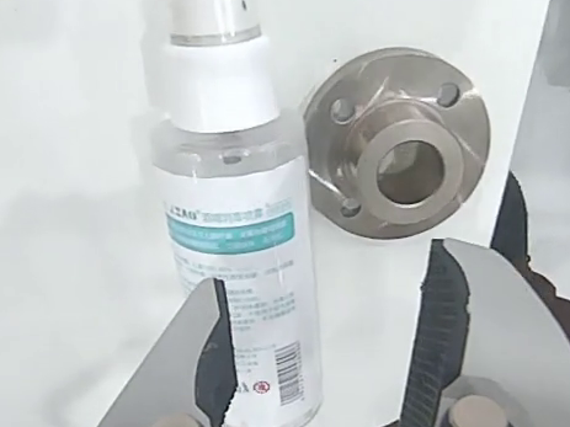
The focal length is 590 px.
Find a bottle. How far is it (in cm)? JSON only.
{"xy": [225, 151], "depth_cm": 14.1}
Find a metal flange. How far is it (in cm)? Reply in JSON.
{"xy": [395, 128], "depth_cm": 15.2}
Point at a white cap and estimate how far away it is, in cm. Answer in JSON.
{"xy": [209, 6], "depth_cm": 13.1}
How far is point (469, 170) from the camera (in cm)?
17.5
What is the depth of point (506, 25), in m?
0.162
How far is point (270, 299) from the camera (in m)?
0.160
